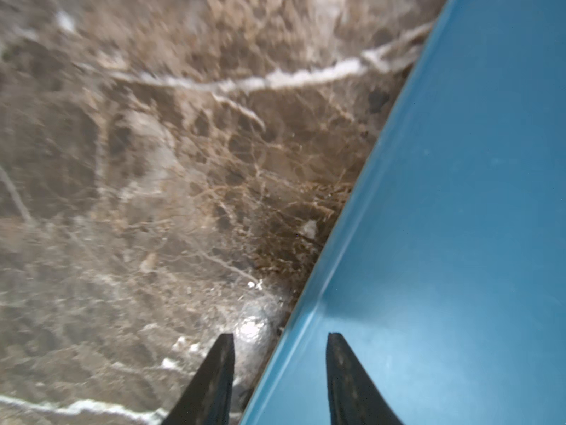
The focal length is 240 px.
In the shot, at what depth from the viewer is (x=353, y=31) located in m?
0.085

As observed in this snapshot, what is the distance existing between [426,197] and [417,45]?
52 mm

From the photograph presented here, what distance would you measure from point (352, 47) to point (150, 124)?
8.5 centimetres

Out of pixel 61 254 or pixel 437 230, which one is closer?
pixel 437 230

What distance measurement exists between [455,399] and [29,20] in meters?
0.241

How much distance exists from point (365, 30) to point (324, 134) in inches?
1.38

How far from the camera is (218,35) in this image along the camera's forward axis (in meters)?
0.090

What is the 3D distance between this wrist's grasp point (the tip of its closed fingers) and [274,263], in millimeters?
31

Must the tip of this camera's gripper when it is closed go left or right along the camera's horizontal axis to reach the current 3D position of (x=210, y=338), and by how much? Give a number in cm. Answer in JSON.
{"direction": "left", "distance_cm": 3.5}

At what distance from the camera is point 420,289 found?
102mm

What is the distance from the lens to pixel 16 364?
13.9cm

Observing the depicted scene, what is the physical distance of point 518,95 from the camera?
0.087m

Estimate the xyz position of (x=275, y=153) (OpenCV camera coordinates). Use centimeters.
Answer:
(-0.3, -2.2, 9.6)

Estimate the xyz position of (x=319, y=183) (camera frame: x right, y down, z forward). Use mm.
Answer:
(15, -11, 96)

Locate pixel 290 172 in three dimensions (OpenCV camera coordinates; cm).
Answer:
(0.3, -1.5, 9.7)

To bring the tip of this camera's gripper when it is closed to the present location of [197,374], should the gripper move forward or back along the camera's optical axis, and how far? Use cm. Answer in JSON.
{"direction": "back", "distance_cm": 2.4}

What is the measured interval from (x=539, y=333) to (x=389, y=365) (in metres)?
0.062

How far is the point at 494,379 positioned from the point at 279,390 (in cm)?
9.6

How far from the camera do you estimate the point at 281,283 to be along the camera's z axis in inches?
4.19

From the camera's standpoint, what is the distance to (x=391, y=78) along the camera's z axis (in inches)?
3.40

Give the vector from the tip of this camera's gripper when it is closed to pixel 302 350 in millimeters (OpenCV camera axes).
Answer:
(11, 10, 17)

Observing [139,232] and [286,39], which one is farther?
[139,232]

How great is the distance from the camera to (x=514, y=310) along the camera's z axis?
100mm

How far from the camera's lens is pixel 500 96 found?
0.288 ft
